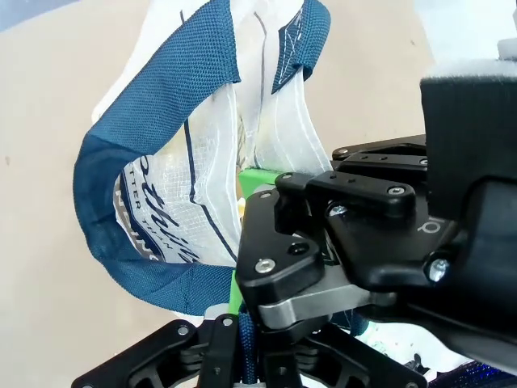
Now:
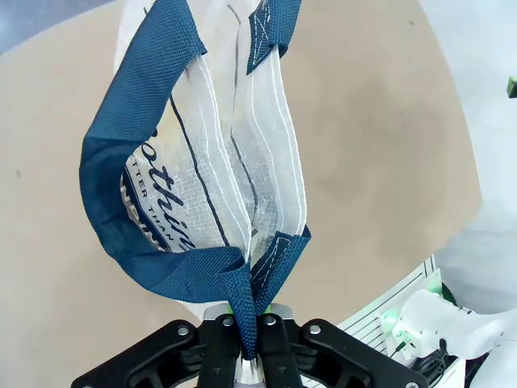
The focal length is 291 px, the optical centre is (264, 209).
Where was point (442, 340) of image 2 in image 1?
[416, 355]
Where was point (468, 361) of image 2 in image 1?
[438, 373]
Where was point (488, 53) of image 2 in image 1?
hidden
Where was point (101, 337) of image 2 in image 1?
[83, 338]
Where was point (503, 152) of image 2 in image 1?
hidden
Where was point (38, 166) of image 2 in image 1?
[27, 156]
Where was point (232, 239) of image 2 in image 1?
hidden
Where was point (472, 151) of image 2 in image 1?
hidden
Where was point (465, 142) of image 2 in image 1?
hidden
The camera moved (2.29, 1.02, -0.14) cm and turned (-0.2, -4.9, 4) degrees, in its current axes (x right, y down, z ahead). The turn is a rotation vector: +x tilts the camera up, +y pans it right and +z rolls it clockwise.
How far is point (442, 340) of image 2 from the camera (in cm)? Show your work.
Match in image 1: (416, 355)
Lens distortion: too large to triangulate
Depth by eye ≈ 54.2 cm
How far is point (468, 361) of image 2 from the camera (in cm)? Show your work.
Match in image 1: (438, 373)
Lens distortion: too large to triangulate
Depth by eye ≈ 77.6 cm
